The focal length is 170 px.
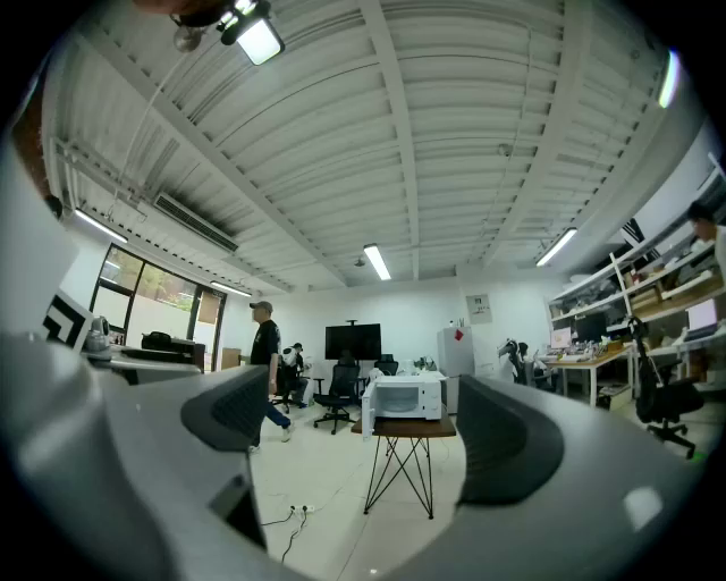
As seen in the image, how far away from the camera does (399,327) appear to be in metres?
3.42

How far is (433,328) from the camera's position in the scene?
3.21 meters

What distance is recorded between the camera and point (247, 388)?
5.9 cm

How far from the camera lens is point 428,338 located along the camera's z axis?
317.2 centimetres

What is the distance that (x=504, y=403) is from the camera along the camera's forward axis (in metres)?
0.04

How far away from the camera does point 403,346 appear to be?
3261 mm
